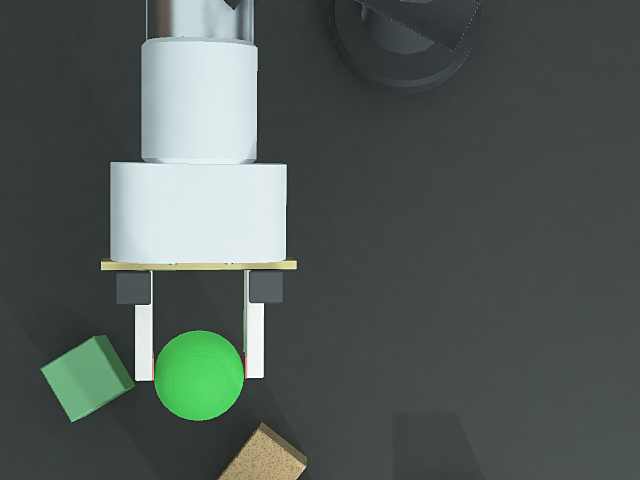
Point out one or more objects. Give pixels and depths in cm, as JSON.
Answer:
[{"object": "block", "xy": [87, 377], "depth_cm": 76.7}]

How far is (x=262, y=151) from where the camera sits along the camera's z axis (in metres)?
0.822

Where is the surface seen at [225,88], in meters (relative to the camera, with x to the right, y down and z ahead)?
(-0.056, -0.090, 0.640)

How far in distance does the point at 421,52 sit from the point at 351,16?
58 millimetres

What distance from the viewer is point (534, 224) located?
2.685 feet

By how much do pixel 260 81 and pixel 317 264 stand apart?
0.147m

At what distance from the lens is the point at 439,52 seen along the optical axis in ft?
2.598

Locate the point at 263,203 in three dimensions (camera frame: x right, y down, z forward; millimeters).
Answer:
(-34, -22, 659)

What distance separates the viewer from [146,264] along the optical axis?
2.179ft

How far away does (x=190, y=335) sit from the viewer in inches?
26.59

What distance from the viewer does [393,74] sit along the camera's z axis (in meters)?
0.791

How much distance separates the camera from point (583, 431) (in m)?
0.808

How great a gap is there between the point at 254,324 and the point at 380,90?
236 millimetres

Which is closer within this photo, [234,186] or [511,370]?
[234,186]

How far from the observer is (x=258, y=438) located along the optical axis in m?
0.760

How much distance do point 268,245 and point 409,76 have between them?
202 millimetres

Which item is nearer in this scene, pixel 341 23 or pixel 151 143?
pixel 151 143

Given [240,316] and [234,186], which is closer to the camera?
[234,186]
